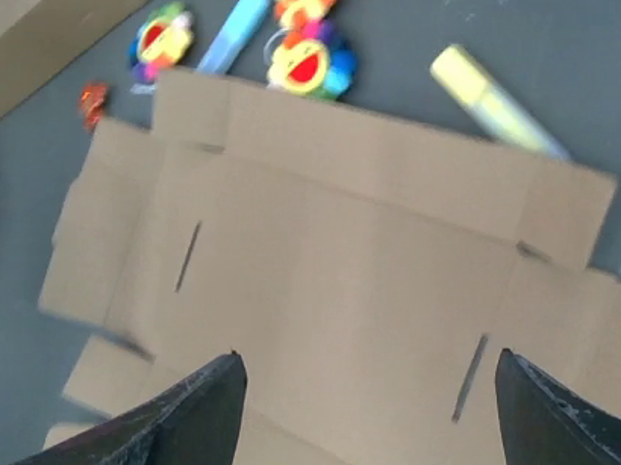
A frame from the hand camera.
From where the picture was taken, the blue marker is about 46cm away.
Width-wise, the yellow highlighter comes in at 3cm.
From where the picture was taken, the yellow highlighter is about 38cm away.
